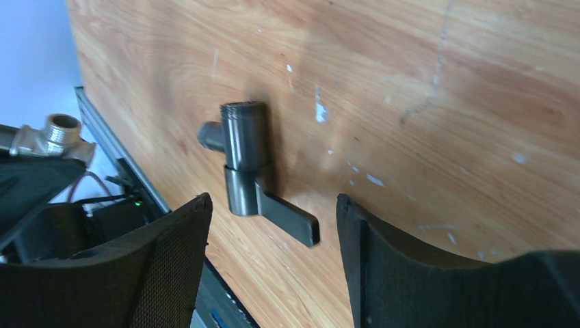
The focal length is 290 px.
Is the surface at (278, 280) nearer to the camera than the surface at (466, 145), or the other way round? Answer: the surface at (466, 145)
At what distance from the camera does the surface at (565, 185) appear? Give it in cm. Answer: approx. 8.6 cm
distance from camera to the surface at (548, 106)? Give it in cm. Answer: approx. 8.3 cm
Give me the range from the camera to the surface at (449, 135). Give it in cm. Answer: approx. 10.5 cm
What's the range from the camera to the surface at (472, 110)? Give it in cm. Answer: approx. 9.7 cm
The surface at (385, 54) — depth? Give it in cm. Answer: approx. 11.3 cm
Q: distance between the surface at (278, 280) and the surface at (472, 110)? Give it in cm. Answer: approx. 17.9 cm
